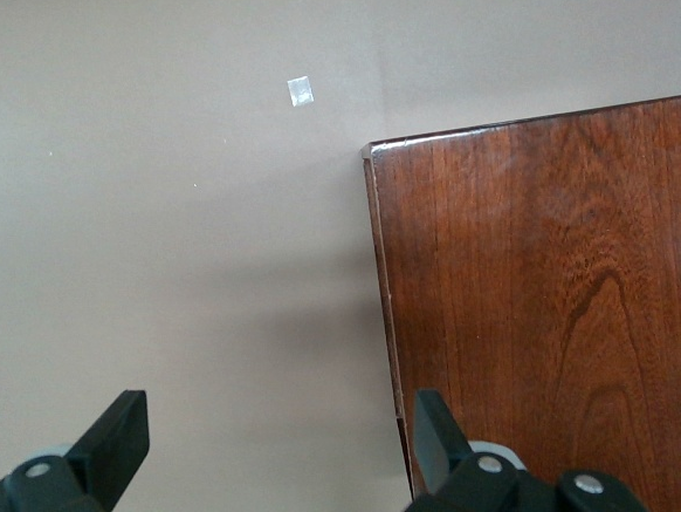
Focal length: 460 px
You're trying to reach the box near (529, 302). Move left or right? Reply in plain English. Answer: Pretty sure it's right.
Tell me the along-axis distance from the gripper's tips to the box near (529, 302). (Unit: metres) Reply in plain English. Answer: The box near (529, 302) is 0.167 m ahead.
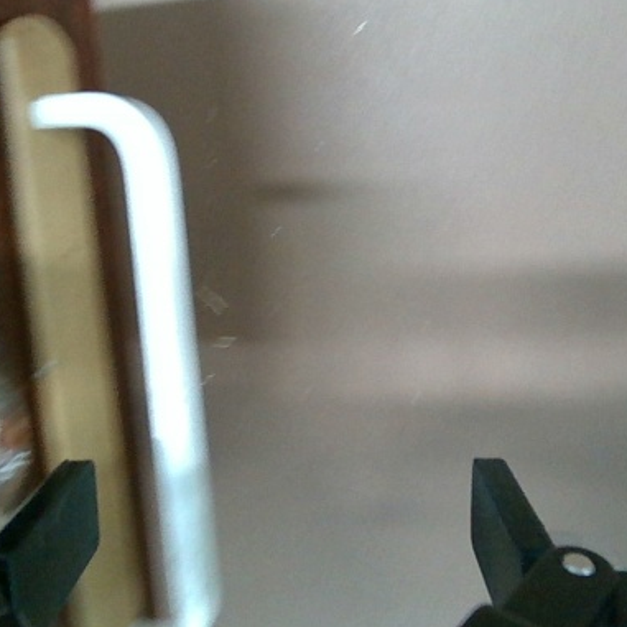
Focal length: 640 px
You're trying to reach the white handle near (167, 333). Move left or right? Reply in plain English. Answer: Pretty sure it's left.
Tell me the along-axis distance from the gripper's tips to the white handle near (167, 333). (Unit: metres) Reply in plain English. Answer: The white handle near (167, 333) is 0.007 m ahead.
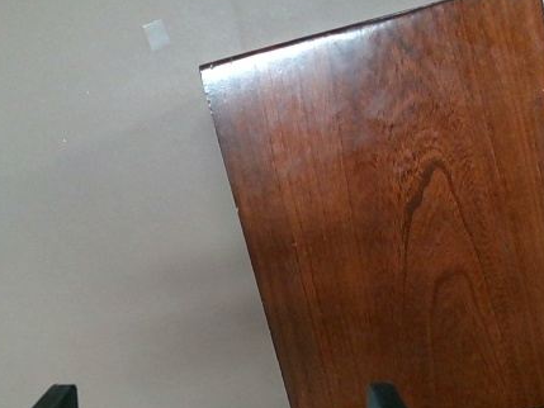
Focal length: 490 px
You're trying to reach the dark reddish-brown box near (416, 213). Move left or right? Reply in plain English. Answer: Pretty sure it's right.
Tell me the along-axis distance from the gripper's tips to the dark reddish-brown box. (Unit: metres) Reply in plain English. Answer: The dark reddish-brown box is 0.225 m ahead.
